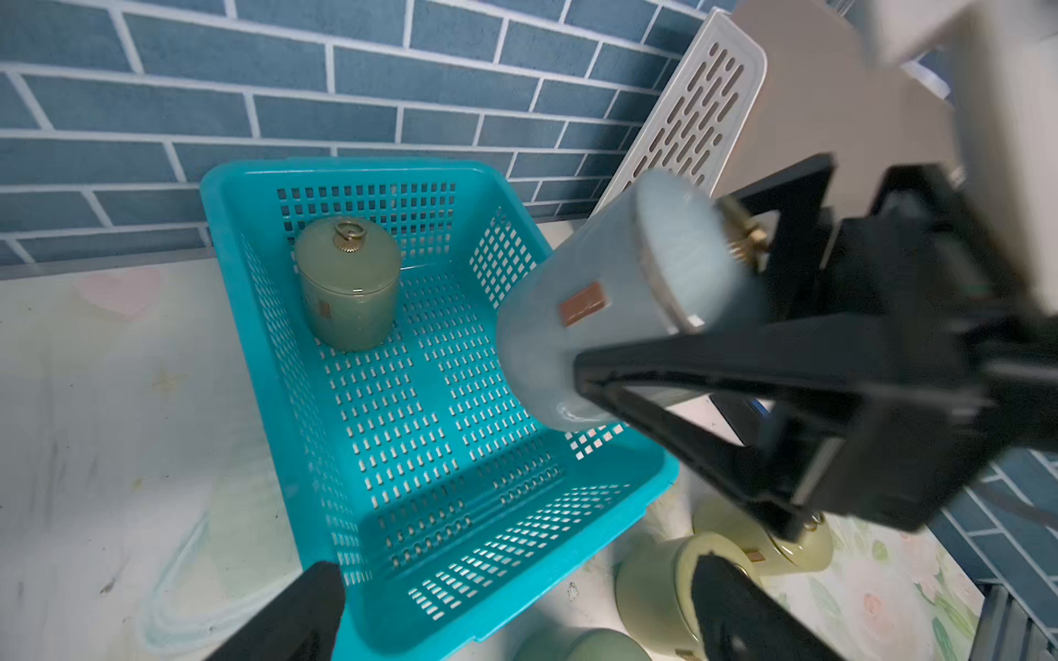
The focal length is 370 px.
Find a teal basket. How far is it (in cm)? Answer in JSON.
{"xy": [457, 503], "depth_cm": 32.5}
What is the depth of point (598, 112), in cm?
48.4
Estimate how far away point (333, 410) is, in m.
0.328
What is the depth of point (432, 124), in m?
0.391
